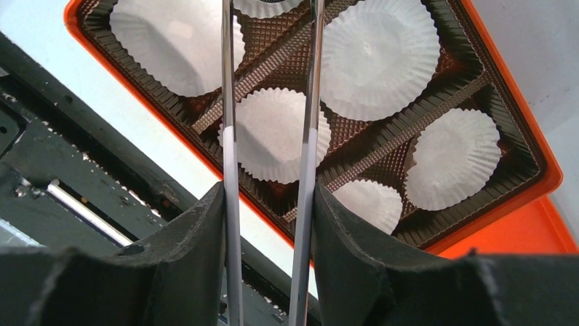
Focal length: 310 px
How far forward must the end effector still travel before its fingertips draw even with the white paper liner at 166,14?
[a] 0.143 metres
[b] 0.234 metres
a
Left of the end effector or right of it, where's the white paper liner at 166,14?
[a] right
[b] left
b
